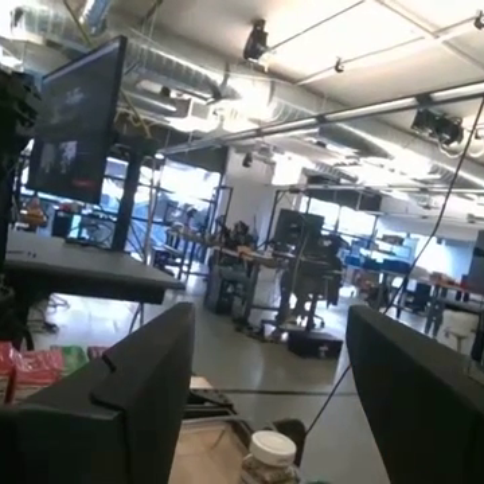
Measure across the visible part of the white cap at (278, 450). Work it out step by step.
Physical size ~ 4.4 cm
Endpoints: (250, 443), (294, 454)
Size in the image = sqrt((294 - 250)**2 + (454 - 443)**2) = 45 px
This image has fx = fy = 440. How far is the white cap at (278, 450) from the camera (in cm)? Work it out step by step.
Depth = focal length * physical size / size in the image = 440 * 4.4 / 45 = 43.0 cm
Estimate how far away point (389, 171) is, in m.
5.056
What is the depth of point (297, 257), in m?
4.350
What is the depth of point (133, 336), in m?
0.084
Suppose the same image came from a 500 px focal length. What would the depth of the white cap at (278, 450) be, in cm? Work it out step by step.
Depth = focal length * physical size / size in the image = 500 * 4.4 / 45 = 48.9 cm
